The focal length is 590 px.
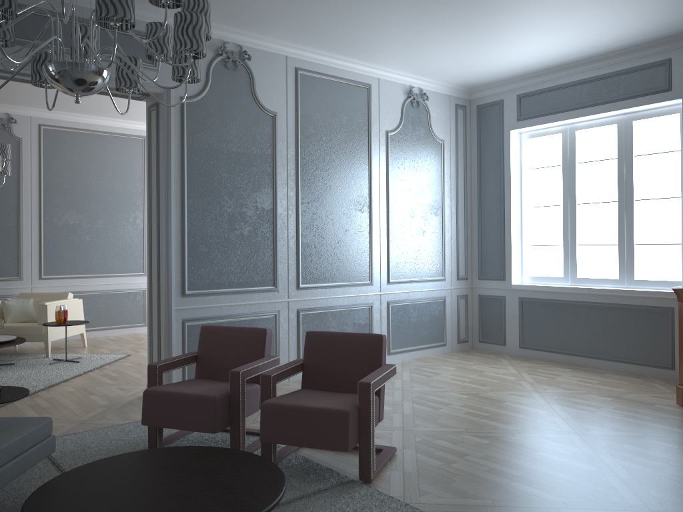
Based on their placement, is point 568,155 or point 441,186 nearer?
point 568,155

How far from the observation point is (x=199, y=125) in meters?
4.34

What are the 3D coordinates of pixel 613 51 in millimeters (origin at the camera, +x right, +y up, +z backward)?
(2314, 1659, -5036)

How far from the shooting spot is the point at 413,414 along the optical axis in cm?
384

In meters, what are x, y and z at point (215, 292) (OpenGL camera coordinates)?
(-0.93, -0.35, -4.39)

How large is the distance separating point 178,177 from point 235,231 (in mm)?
590

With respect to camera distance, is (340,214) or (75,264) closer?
(340,214)

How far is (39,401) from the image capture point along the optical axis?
425cm

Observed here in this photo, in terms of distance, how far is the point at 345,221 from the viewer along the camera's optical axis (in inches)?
205

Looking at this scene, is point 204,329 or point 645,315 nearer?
point 204,329

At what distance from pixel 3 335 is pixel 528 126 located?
565 centimetres

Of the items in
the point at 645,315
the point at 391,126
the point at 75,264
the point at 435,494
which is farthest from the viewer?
the point at 75,264

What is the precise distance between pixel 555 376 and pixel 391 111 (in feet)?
9.10

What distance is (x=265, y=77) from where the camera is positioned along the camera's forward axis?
15.4 feet

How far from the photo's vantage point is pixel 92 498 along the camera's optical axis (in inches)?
78.9

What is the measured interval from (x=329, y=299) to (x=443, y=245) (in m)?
1.55

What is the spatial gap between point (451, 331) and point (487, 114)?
2289 mm

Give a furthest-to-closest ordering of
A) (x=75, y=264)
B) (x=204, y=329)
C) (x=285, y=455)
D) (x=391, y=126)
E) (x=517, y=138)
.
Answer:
(x=75, y=264) → (x=517, y=138) → (x=391, y=126) → (x=204, y=329) → (x=285, y=455)

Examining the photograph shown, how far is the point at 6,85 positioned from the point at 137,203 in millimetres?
2178

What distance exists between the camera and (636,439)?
3.30m

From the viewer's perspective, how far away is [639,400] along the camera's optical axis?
414cm

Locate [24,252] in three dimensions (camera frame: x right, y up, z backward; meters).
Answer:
(-3.68, -0.08, -6.87)

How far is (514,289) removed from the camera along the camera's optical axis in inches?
232
